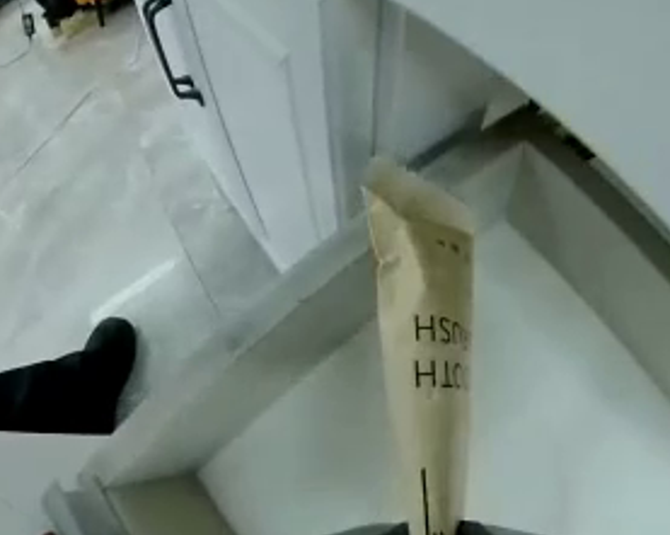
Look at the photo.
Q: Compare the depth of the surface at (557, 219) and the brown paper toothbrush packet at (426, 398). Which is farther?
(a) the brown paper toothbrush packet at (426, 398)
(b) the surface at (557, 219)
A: (b)
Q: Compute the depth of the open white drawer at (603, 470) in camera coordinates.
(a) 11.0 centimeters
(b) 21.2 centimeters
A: (a)
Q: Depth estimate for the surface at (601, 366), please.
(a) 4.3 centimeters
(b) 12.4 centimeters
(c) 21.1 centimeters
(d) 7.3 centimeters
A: (b)
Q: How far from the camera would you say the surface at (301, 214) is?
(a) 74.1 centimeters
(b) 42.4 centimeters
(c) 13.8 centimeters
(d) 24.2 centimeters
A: (d)
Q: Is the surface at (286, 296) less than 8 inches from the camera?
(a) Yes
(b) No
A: (a)
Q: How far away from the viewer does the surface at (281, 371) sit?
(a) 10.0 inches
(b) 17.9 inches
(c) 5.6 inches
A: (c)
